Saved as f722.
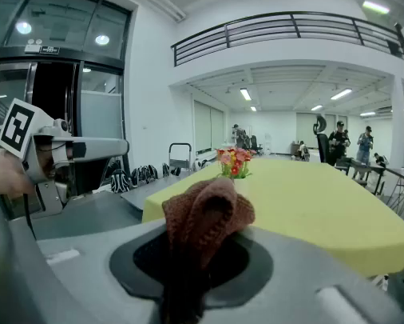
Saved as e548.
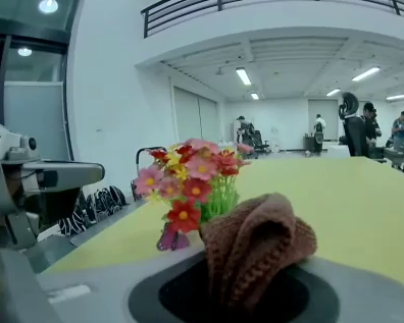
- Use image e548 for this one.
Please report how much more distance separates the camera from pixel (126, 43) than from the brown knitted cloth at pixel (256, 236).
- 2.3 m
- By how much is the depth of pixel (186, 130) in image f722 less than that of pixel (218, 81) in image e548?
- 0.9 m
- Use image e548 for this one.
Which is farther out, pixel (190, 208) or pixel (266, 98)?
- pixel (266, 98)
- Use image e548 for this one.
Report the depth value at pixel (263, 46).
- 2.4 m
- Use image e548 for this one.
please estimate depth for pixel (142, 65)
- 2.7 m
